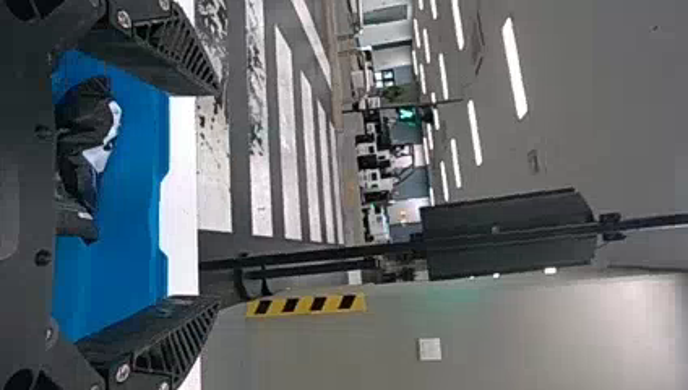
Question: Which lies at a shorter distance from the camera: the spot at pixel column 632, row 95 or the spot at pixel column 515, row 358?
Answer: the spot at pixel column 515, row 358

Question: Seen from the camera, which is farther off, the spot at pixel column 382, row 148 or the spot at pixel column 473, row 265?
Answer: the spot at pixel column 382, row 148

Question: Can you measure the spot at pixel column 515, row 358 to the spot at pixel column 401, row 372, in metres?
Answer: 0.67 meters

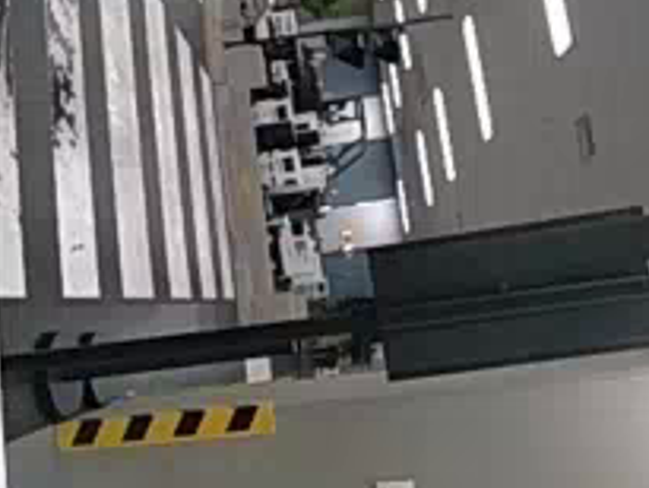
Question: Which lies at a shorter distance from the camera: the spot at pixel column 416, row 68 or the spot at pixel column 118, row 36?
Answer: the spot at pixel column 118, row 36

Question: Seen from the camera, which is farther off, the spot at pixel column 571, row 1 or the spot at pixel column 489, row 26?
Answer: the spot at pixel column 489, row 26

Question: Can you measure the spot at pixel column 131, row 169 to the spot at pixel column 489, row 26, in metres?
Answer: 3.98 meters

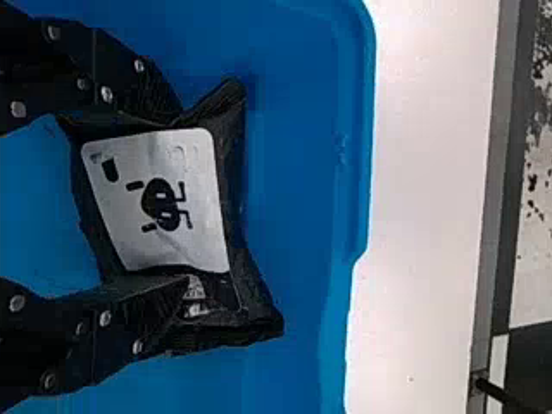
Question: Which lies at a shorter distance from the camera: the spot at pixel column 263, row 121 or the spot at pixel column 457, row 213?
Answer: the spot at pixel column 263, row 121

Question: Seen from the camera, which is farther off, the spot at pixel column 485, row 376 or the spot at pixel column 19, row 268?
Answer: the spot at pixel column 485, row 376

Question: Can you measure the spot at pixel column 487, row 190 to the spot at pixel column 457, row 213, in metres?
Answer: 1.28 meters

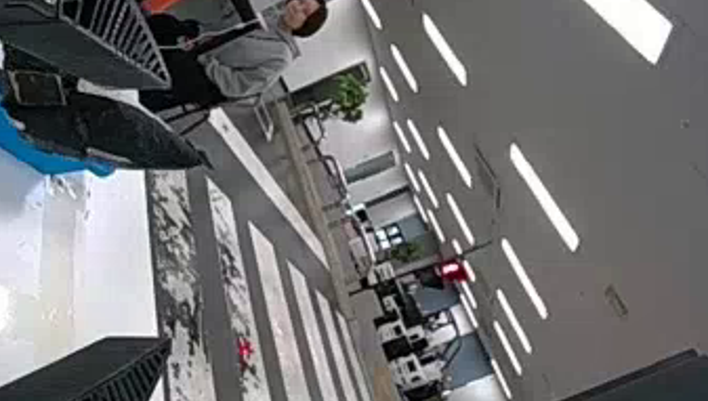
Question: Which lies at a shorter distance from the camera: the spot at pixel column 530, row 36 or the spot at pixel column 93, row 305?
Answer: the spot at pixel column 93, row 305

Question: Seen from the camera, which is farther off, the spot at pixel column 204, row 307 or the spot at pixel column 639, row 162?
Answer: the spot at pixel column 639, row 162

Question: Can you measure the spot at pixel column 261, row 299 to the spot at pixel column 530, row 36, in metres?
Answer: 2.98 meters

